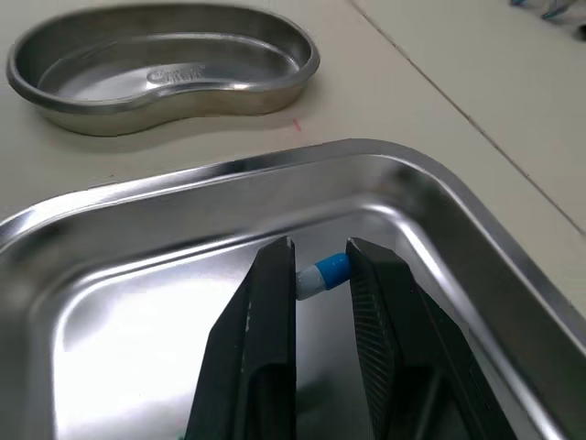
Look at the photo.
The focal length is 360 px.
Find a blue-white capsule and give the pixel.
(322, 272)

